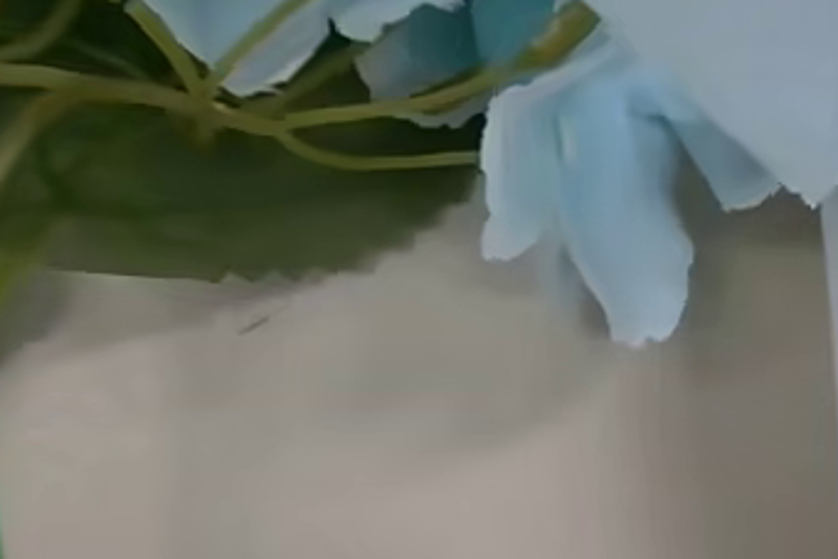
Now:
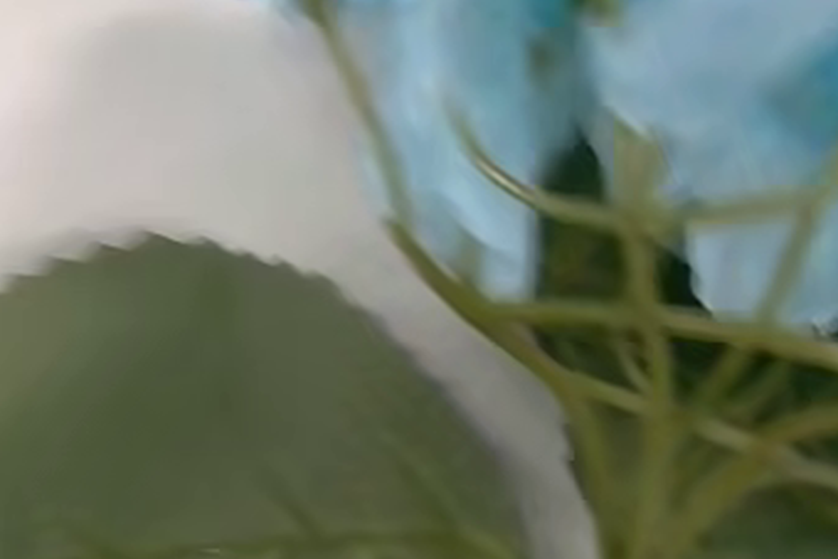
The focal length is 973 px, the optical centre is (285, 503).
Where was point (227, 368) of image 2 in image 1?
out of view
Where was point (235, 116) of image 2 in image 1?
out of view
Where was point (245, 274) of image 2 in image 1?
out of view
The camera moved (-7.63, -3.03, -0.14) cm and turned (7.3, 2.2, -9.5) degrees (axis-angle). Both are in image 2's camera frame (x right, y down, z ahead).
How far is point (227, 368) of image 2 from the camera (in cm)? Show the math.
In image 1: out of view, so can't triangulate
Estimated depth ≈ 14.7 cm
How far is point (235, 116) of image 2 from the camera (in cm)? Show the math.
In image 1: out of view, so can't triangulate
Estimated depth ≈ 14.4 cm
